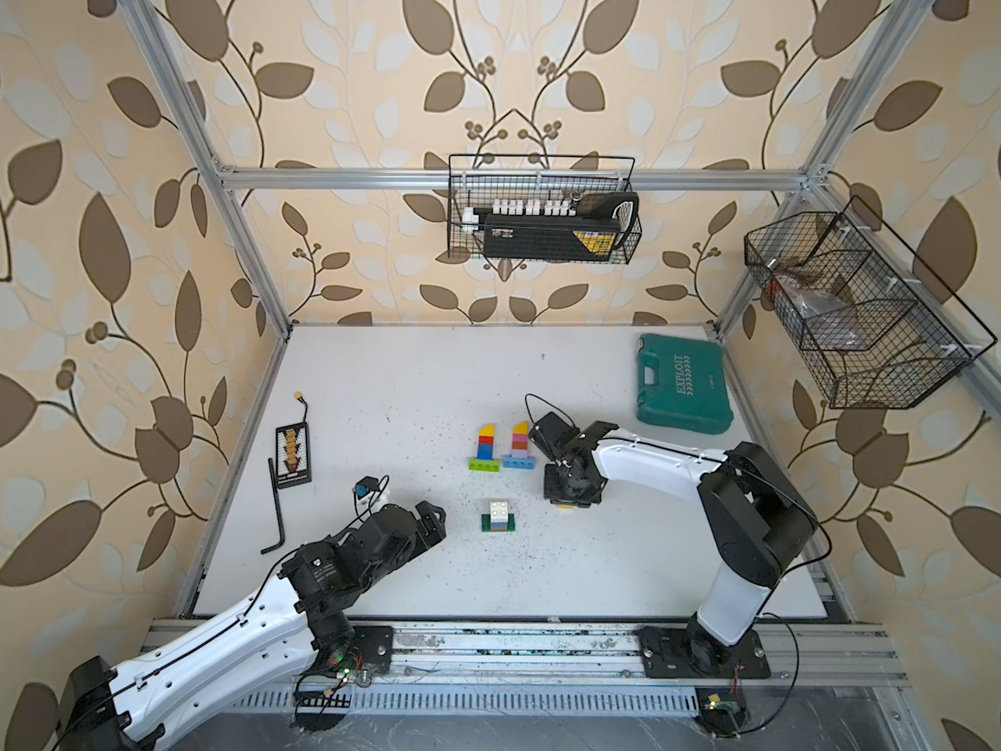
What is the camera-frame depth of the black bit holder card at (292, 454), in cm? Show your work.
True span ≈ 12.9 cm
Opposite edges: (292, 425), (292, 484)
Apparent span = 484 - 425 = 59 px
Focal length ≈ 460 px
Distance = focal length · true span / apparent span = 460 · 12.9 / 59 = 100.6 cm
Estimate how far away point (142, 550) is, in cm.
76.2
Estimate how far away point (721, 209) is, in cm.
99.9
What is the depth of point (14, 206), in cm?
54.9
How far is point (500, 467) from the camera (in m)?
0.964
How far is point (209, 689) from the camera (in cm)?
54.3
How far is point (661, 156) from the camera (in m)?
0.908
